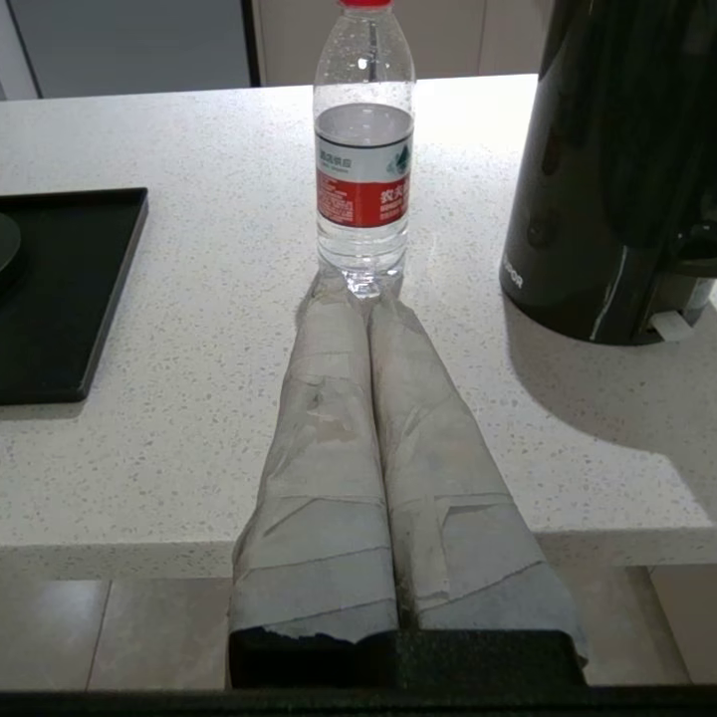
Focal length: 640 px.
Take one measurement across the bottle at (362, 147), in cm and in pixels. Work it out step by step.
Actual size: about 5.8 cm
Edge pixels: (315, 146), (411, 149)
Size in pixels = sqrt((411 - 315)^2 + (149 - 146)^2) = 96 px
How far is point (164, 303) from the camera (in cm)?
45.9
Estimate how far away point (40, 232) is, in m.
0.526
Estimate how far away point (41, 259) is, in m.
0.499
